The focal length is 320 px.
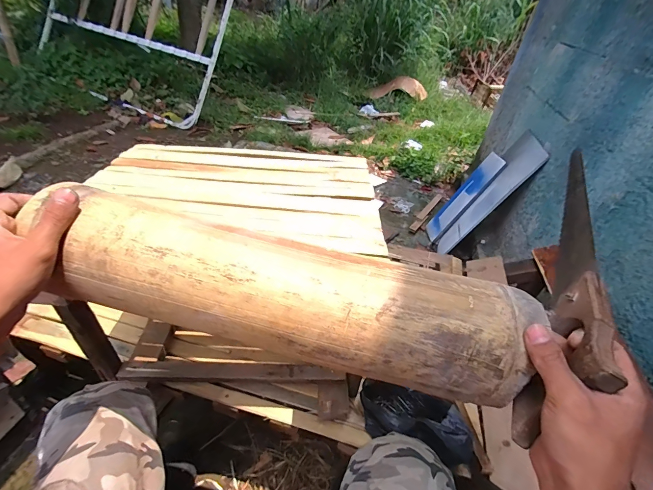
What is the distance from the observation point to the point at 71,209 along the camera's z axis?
0.962 feet

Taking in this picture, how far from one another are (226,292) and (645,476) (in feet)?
2.256

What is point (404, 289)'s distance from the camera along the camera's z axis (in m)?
0.289

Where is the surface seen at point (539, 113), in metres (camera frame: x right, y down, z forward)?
(0.930, -0.573, 1.388)

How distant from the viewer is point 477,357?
0.271 meters

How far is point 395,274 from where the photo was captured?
30.0 cm

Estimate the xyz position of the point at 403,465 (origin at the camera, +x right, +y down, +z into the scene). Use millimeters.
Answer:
(101, 289, 416)

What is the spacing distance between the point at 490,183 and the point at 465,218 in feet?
0.642

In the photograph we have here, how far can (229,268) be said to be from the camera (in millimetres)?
289

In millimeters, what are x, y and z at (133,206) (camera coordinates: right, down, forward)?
(-194, -39, 320)

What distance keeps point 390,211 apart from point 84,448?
5.742 feet

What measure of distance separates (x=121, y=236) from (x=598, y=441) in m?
0.409

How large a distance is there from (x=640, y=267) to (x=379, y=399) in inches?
25.76

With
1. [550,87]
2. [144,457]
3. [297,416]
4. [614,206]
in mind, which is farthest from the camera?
[550,87]

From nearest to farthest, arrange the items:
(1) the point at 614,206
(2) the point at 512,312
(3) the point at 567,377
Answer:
(3) the point at 567,377
(2) the point at 512,312
(1) the point at 614,206

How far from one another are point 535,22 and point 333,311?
7.140 ft

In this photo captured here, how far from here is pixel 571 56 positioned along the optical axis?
1201 millimetres

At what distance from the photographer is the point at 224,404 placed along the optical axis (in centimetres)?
65.4

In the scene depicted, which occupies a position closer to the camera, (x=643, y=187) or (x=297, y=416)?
(x=297, y=416)

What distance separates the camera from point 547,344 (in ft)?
0.844

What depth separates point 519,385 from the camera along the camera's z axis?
273mm

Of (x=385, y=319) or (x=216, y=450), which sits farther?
(x=216, y=450)

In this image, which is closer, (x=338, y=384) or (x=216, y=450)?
(x=338, y=384)
